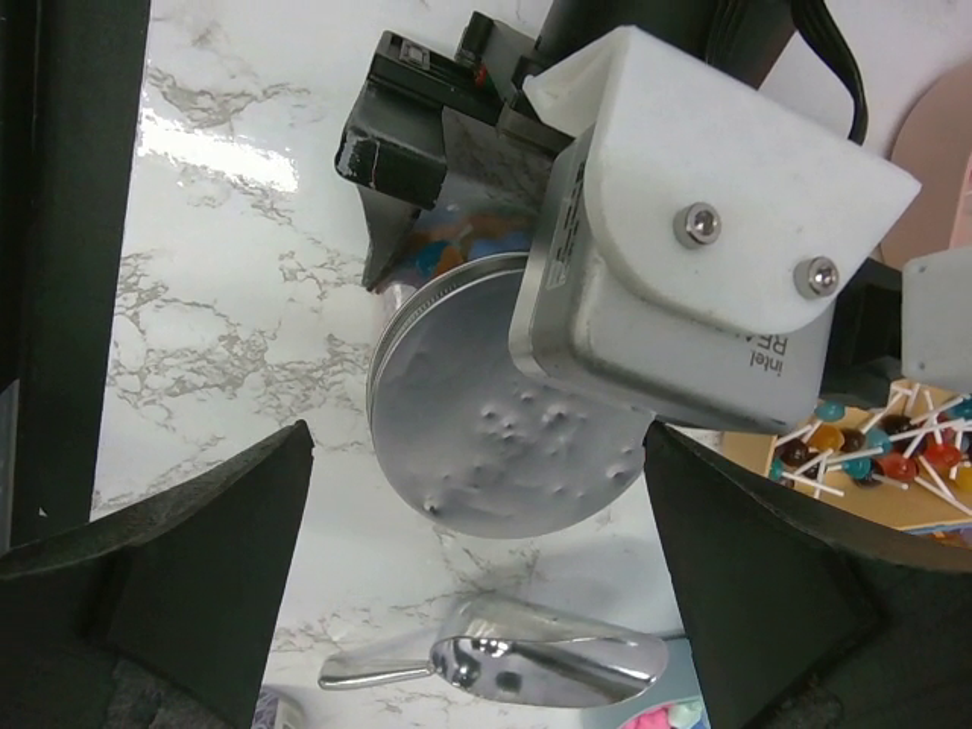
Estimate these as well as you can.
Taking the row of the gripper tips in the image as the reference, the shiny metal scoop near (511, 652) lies below it.
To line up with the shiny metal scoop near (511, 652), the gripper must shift right.
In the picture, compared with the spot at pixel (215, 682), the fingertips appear higher.
